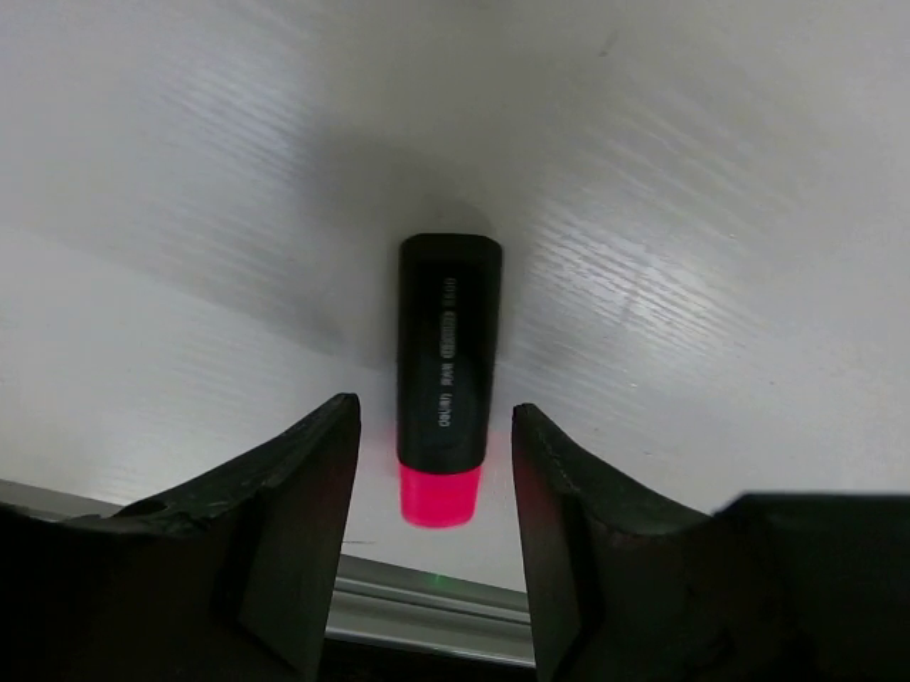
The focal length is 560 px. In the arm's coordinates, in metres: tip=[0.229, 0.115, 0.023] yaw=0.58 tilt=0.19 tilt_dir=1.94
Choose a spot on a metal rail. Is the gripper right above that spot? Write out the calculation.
Metal rail: at (427, 604)
Where the gripper would land: (432, 408)
Offset right in the image ≈ -0.006 m
Offset up in the image ≈ -0.165 m
Image right, in the arm's axes = (cos(yaw), sin(yaw)) = (cos(0.58), sin(0.58)) = (0.836, 0.548)
Image up, in the arm's axes = (-sin(yaw), cos(yaw)) = (-0.548, 0.836)
Move = offset right * image right + offset up * image up = -0.006 * (0.836, 0.548) + (-0.165) * (-0.548, 0.836) = (0.085, -0.141) m
Goal = tip + move = (0.229, 0.115) + (0.085, -0.141) = (0.314, -0.026) m
Distance to move = sqrt(0.085^2 + (-0.141)^2) = 0.165 m
Lined up (within 0.02 m)? 0.165 >= 0.02, so no
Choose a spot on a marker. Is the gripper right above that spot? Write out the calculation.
Marker: at (445, 363)
Where the gripper would land: (432, 408)
Offset right in the image ≈ 0.004 m
Offset up in the image ≈ 0.015 m
Image right, in the arm's axes = (cos(yaw), sin(yaw)) = (cos(0.58), sin(0.58)) = (0.836, 0.548)
Image up, in the arm's axes = (-sin(yaw), cos(yaw)) = (-0.548, 0.836)
Move = offset right * image right + offset up * image up = 0.004 * (0.836, 0.548) + 0.015 * (-0.548, 0.836) = (-0.005, 0.015) m
Goal = tip + move = (0.229, 0.115) + (-0.005, 0.015) = (0.224, 0.130) m
Distance to move = sqrt((-0.005)^2 + 0.015^2) = 0.016 m
Lined up (within 0.02 m)? 0.016 < 0.02, so yes
